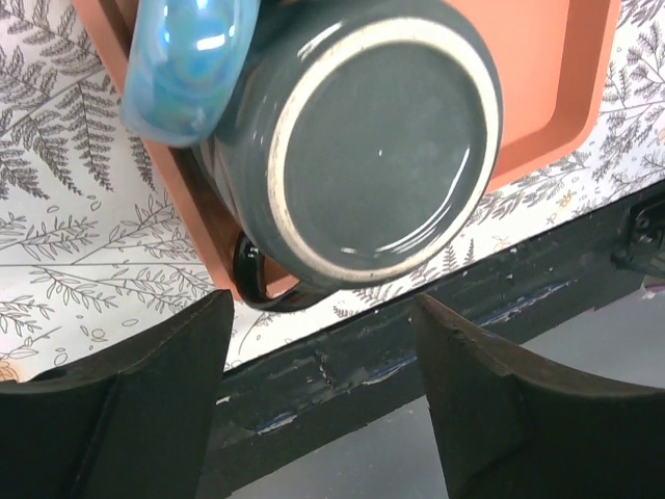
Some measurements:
Measured at the fingertips, my distance to the mug near 349,153 is 0.065m.
